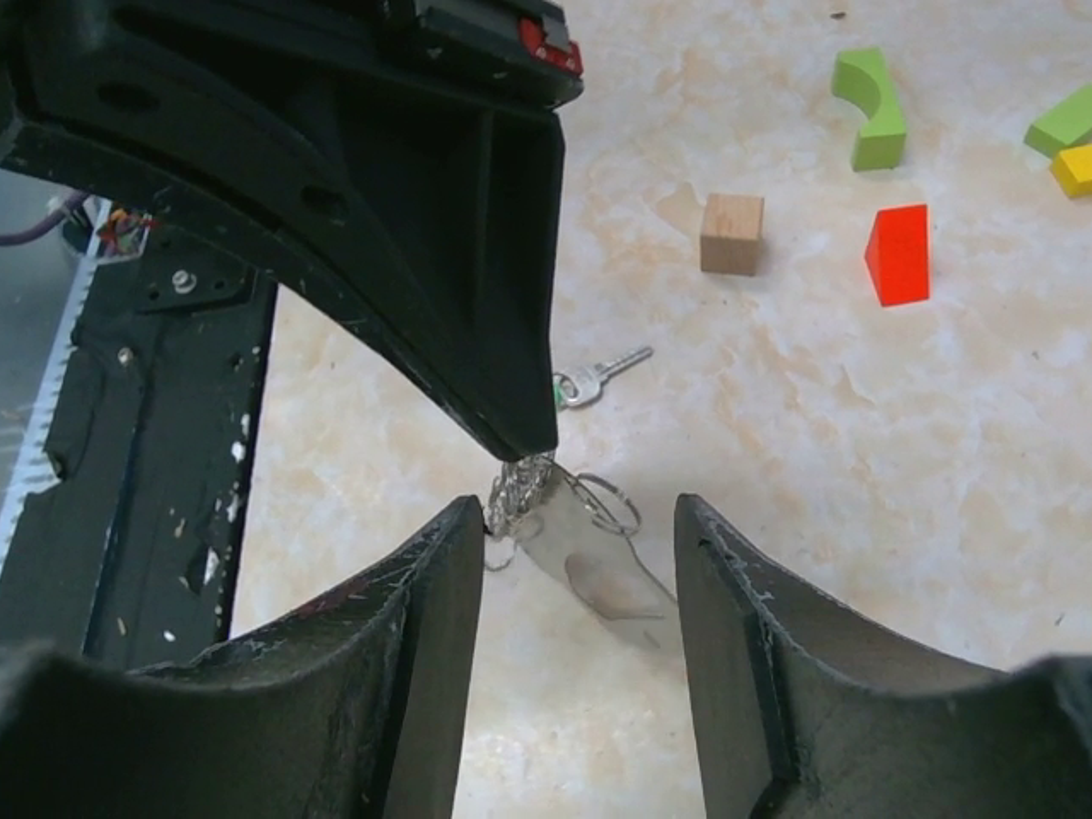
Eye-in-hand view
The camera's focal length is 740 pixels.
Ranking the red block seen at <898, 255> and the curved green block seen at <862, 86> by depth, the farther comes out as the curved green block.
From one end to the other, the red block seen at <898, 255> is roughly 5 centimeters.
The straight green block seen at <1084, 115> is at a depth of 41 centimeters.
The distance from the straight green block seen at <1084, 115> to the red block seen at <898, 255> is 15 centimeters.
